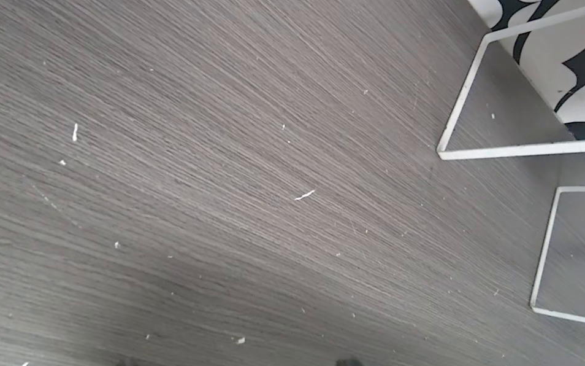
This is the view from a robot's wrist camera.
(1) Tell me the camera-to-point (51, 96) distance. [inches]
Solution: roughly 8.5 inches
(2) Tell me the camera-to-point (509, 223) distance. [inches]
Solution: roughly 23.5 inches
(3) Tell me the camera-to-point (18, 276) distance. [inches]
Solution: roughly 8.0 inches
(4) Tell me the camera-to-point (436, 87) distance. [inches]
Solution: roughly 19.4 inches
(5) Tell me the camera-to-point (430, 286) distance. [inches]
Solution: roughly 18.3 inches
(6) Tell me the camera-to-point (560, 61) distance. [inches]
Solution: roughly 26.7 inches
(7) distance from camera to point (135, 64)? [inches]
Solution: roughly 9.8 inches
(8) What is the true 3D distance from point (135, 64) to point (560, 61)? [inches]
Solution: roughly 26.3 inches
